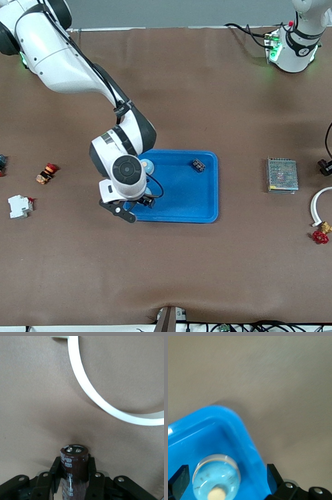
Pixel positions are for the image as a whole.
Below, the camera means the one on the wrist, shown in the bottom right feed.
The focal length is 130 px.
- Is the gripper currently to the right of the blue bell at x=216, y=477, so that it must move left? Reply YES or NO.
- YES
